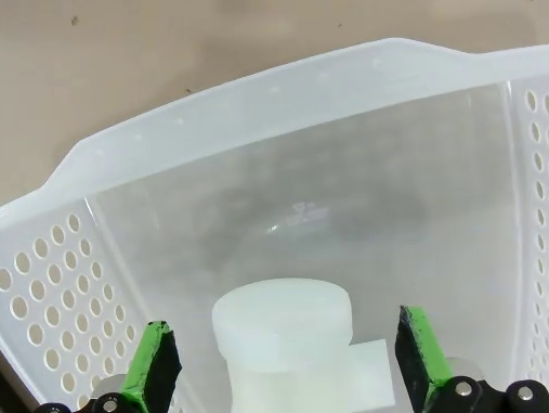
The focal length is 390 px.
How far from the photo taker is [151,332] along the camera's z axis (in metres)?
0.13

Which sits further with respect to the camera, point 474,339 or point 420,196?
point 474,339

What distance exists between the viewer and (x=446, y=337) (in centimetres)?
17.5

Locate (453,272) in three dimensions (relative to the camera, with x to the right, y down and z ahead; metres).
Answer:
(0.080, 0.029, 0.162)

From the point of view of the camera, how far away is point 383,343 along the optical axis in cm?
17.8

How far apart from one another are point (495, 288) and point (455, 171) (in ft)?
0.21

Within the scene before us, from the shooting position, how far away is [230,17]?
13.6 centimetres

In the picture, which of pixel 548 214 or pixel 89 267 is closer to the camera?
pixel 548 214

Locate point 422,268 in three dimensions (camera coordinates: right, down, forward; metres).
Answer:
(0.065, 0.027, 0.163)

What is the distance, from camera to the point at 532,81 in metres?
0.12

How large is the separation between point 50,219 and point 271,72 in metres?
0.12

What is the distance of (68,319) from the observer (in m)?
0.14

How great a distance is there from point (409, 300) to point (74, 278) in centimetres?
14.9

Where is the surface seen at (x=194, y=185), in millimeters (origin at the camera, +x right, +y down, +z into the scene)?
(-33, -9, 160)

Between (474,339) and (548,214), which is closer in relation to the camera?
(548,214)

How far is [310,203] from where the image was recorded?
15.8cm

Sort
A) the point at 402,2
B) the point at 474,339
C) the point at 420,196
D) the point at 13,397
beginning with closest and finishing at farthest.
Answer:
1. the point at 402,2
2. the point at 420,196
3. the point at 474,339
4. the point at 13,397

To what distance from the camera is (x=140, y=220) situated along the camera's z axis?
167 mm

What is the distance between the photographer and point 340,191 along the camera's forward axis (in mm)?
155

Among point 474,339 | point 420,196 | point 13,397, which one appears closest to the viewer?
point 420,196

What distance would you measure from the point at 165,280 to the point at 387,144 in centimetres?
11.5

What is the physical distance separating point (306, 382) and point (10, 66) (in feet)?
0.61

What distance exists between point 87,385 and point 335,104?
144 millimetres
